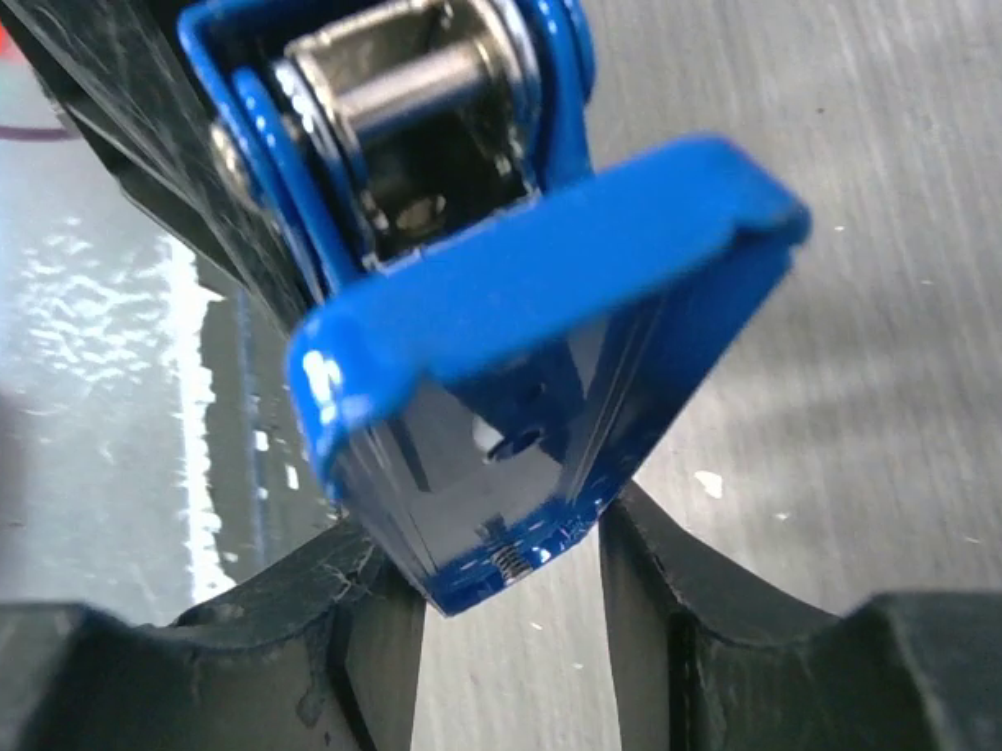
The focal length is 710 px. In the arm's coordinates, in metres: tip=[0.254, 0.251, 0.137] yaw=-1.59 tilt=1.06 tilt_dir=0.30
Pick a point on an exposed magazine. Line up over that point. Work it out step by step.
Exposed magazine: at (410, 99)
Going straight down, the gripper lands at: (692, 482)
Error right in the picture ~ 0.036 m (measured parallel to the ground, though from here the point appears left of the landing spot)
Error up in the picture ~ 0.037 m
Picture right, in the arm's axes = (cos(yaw), sin(yaw)) = (cos(-1.59), sin(-1.59)) = (-0.019, -1.000)
Picture up, in the arm's axes = (-sin(yaw), cos(yaw)) = (1.000, -0.019)
Move = error right * picture right + error up * picture up = 0.036 * (-0.019, -1.000) + 0.037 * (1.000, -0.019) = (0.036, -0.037) m
Goal = tip + move = (0.254, 0.251) + (0.036, -0.037) = (0.290, 0.214) m
Length of the move = sqrt(0.036**2 + (-0.037)**2) = 0.052 m
Lined up before moving (within 0.02 m)? 0.052 >= 0.02, so no
